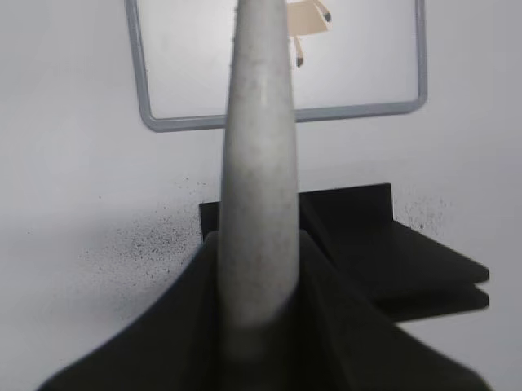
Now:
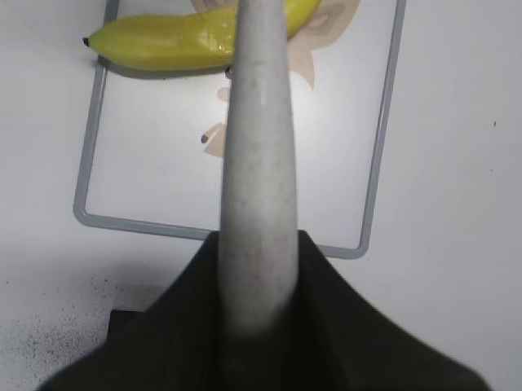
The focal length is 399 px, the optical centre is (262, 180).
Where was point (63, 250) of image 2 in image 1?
[141, 158]
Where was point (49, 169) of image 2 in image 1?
[107, 83]
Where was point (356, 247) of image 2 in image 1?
[414, 98]
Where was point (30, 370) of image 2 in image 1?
[141, 269]
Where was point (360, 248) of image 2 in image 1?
[420, 98]
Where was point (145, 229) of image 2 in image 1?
[211, 123]
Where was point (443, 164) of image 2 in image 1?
out of view
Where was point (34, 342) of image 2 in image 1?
[138, 245]
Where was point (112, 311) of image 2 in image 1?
[200, 204]
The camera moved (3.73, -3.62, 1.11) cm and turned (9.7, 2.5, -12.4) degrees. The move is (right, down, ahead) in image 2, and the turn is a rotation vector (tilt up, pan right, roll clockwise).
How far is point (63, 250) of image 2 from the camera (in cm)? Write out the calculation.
In image 1: (141, 158)
Lens distortion: small
Without the rotation = (141, 158) rotated by (-9.7, -2.5, 12.4) degrees = (122, 198)
Shift in x = 122 - 63 = 59 px
Pixels from centre = 122 - 262 = -140 px
Depth = (focal length · move right - pixels from centre · move ahead) / shift = (399 · 3.73 - (-140) · 1.11) / 59 = (1488.27 - (-155.4)) / 59 = 1643.67 / 59 = 27.9 cm
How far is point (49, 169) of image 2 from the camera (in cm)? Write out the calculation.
In image 1: (107, 83)
Lens distortion: small
Without the rotation = (107, 83) rotated by (-9.7, -2.5, 12.4) degrees = (109, 119)
Shift in x = 109 - 49 = 60 px
Pixels from centre = 109 - 262 = -153 px
Depth = (focal length · move right - pixels from centre · move ahead) / shift = (399 · 3.73 - (-153) · 1.11) / 60 = (1488.27 - (-169.83)) / 60 = 1658.1 / 60 = 27.6 cm
